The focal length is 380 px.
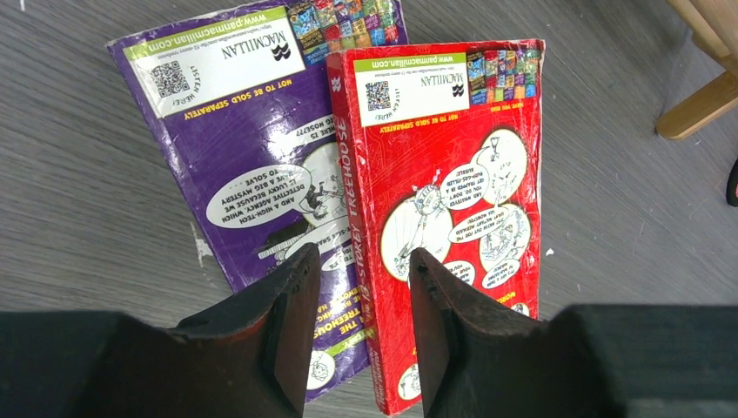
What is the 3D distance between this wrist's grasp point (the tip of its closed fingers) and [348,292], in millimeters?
65

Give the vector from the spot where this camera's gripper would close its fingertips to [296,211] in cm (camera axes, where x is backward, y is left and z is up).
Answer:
(-3.7, 3.3, 1.8)

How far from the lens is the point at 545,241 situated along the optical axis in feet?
1.060

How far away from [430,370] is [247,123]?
0.129 m

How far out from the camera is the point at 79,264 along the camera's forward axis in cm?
16.6

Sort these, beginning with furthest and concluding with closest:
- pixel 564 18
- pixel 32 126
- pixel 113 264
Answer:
1. pixel 564 18
2. pixel 113 264
3. pixel 32 126

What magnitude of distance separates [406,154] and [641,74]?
31.6cm

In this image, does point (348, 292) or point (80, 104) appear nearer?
point (80, 104)

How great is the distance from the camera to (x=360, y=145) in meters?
0.172

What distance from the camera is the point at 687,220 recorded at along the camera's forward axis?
44.9 cm

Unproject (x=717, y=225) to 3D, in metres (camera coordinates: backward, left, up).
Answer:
(-0.492, -0.462, -0.018)

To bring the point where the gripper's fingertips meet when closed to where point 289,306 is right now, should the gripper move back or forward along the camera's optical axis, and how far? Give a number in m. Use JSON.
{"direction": "back", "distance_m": 0.059}

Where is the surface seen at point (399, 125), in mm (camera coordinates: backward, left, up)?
(-179, -15, 41)

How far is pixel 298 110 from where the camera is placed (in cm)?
17.7

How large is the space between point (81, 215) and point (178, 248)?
4.2 cm

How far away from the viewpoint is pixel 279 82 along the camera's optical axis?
0.171 m

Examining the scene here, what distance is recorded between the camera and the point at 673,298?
462mm

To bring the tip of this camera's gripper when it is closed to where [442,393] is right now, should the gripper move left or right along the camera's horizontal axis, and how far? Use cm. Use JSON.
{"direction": "right", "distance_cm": 1.8}

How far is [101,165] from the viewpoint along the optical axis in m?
0.164

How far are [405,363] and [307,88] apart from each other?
155 millimetres

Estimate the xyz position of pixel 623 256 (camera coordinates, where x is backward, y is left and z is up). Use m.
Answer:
(-0.391, -0.267, -0.047)

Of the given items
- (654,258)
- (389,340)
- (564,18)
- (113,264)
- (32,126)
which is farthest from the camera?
(654,258)

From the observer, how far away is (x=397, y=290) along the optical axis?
19.8 cm

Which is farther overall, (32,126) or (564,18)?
(564,18)

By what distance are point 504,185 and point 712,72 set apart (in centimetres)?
39.2

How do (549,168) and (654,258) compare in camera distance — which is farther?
(654,258)

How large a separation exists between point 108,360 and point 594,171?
1.280 feet
